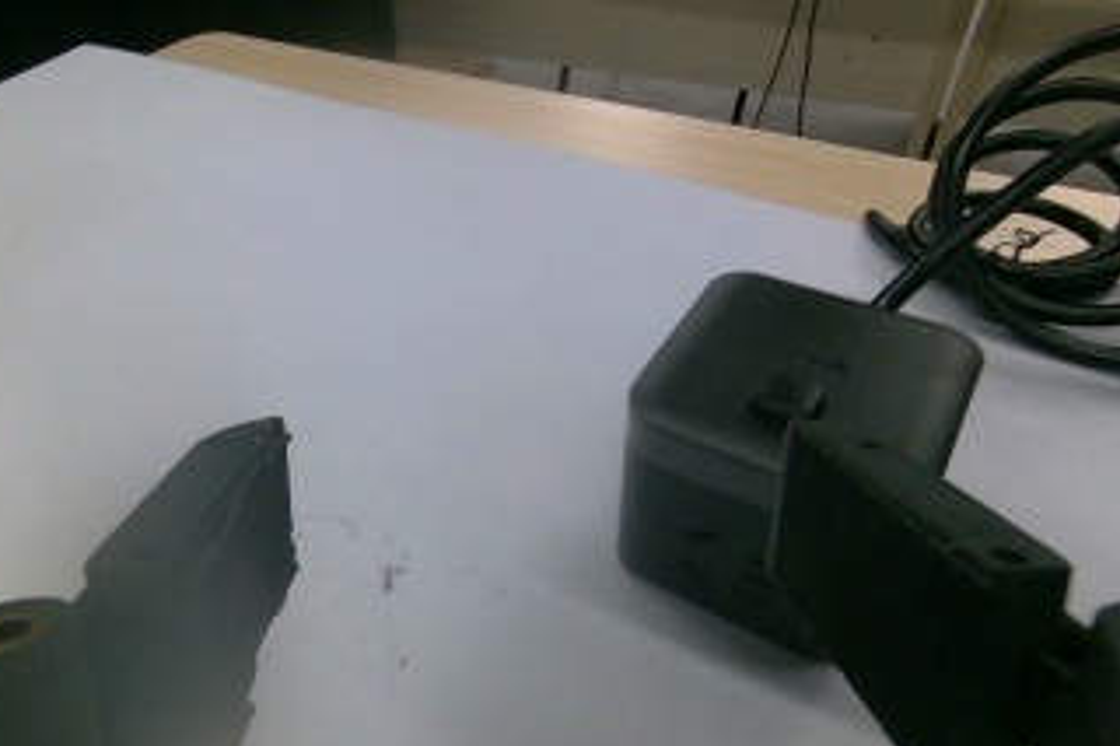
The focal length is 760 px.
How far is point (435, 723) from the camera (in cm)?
17.1
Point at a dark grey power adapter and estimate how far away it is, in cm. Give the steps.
Pixel: (782, 355)
Opposite edges: (701, 601), (849, 304)
Span in the image = sqrt((849 - 701)**2 + (601 - 304)**2) = 332 px
Real span ~ 7.7 cm
Depth = focal length * real span / span in the image = 760 * 7.7 / 332 = 17.6 cm
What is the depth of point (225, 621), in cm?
7.6
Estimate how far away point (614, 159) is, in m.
0.39
